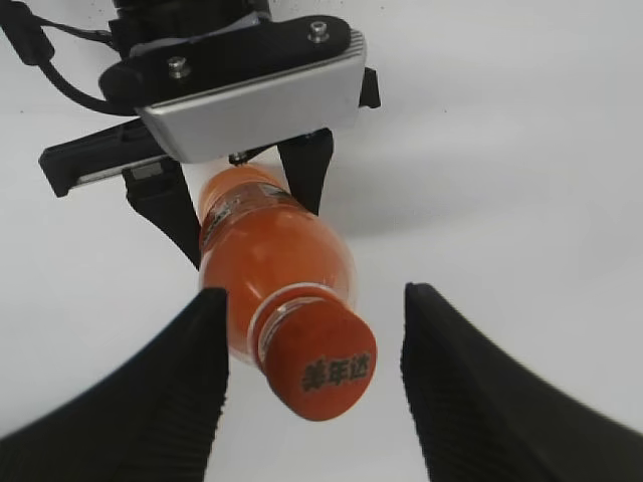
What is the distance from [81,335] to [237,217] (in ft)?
0.750

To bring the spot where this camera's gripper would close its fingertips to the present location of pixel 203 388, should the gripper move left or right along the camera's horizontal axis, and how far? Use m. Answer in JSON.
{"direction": "left", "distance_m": 0.022}

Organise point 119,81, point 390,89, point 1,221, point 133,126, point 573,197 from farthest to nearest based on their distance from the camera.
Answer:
point 573,197
point 390,89
point 1,221
point 133,126
point 119,81

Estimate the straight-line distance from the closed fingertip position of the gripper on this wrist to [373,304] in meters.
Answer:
0.277

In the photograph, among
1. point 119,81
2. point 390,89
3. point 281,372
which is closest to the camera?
point 281,372

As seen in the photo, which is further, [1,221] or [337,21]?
[1,221]

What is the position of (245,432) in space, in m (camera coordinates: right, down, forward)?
(-0.060, 0.162, 0.383)

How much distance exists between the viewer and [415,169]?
382mm

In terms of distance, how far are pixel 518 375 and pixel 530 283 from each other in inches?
14.63

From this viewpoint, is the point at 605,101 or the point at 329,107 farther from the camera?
the point at 605,101

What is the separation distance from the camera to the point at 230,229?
17.3 cm

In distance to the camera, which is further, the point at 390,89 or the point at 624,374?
the point at 624,374

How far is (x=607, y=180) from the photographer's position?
423 millimetres

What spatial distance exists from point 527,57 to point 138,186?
31.6cm

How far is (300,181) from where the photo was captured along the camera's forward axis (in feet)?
0.800

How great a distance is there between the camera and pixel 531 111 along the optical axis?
1.304 feet

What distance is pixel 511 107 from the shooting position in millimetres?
393

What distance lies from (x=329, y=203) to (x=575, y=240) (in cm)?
22.0

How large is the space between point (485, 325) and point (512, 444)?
0.378m

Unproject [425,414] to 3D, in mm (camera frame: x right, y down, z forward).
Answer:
(21, 40, 104)

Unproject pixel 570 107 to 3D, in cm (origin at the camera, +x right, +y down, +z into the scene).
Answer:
(20.0, -9.4, 40.5)

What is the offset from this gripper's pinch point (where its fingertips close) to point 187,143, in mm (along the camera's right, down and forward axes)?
(-39, -49, 24)

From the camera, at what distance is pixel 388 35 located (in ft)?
1.187

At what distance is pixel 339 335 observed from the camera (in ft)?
0.384

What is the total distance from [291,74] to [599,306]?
0.410m

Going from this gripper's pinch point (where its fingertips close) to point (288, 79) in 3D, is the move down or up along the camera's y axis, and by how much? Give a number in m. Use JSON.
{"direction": "up", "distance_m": 0.067}

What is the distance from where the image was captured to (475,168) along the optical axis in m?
0.394
